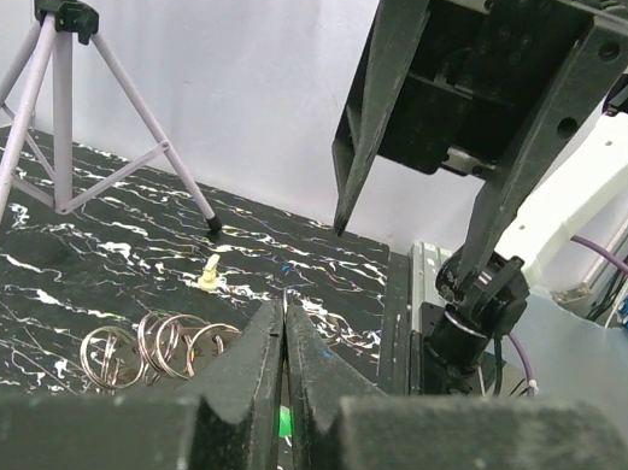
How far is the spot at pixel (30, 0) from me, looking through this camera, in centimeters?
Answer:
77.9 centimeters or so.
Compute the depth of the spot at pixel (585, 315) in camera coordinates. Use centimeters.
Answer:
Depth: 77.4 centimeters.
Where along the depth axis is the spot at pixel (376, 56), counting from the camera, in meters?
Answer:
It's about 0.214 meters away.
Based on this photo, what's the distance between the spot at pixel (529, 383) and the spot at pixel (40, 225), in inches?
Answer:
~25.0 inches
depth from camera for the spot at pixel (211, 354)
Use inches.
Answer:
Estimated at 18.5 inches.
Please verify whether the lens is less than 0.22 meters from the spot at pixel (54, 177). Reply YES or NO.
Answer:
NO
